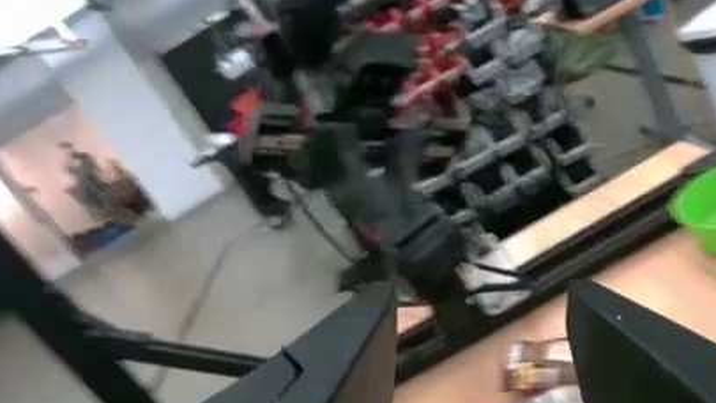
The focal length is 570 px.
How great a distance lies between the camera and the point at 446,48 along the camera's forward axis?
6.977 ft

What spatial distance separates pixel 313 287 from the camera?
317.6 cm

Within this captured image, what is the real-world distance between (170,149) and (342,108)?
501.8cm

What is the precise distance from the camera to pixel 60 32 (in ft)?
16.105

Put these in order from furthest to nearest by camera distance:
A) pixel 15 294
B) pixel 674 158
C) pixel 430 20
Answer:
pixel 430 20
pixel 674 158
pixel 15 294

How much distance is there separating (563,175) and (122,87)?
13.255 feet

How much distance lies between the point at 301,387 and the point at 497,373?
22.03 inches

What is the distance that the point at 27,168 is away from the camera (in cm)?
506.3

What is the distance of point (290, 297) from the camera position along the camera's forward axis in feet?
10.595

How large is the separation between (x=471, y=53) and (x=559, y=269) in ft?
5.321

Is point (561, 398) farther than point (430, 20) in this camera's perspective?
No

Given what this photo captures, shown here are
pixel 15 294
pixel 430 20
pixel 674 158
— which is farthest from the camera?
pixel 430 20

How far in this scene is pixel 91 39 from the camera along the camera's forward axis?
16.202 ft

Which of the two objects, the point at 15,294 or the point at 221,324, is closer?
the point at 15,294

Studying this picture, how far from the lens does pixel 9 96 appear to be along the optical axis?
493.4 cm

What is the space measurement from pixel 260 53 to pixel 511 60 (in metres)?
1.744

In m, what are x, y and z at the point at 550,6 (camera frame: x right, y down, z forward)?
(0.761, -0.771, 2.183)

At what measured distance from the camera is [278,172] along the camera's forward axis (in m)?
0.456

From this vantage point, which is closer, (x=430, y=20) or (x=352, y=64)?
(x=352, y=64)

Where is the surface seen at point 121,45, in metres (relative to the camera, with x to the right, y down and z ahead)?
(-1.937, -1.292, 4.966)

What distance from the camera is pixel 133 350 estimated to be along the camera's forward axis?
2.067 feet

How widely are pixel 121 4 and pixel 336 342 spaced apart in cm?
542.4

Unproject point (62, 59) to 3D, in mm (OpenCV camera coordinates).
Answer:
(-2389, -1161, 4952)
